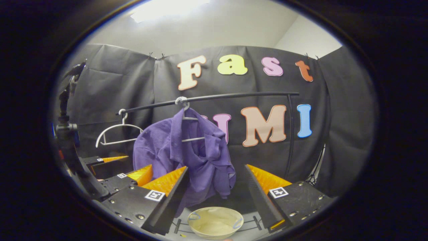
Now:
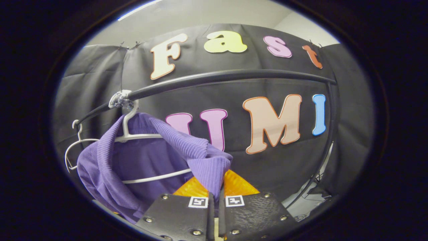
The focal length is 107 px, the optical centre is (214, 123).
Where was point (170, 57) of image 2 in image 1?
[193, 74]
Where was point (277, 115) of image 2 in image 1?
[265, 119]
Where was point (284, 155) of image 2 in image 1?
[273, 151]
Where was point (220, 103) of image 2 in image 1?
[226, 110]
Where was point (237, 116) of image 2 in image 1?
[237, 119]
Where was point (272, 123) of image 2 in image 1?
[261, 125]
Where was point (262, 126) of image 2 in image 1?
[254, 127]
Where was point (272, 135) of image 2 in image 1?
[261, 134]
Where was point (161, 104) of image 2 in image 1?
hidden
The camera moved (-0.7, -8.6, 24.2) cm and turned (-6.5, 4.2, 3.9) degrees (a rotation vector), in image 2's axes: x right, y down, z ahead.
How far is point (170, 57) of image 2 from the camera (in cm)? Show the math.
In image 1: (193, 74)
Lens distortion: too large to triangulate
Depth by eye ≈ 45.9 cm
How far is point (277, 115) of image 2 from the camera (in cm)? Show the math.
In image 1: (265, 119)
Lens distortion: too large to triangulate
Depth by eye ≈ 45.6 cm
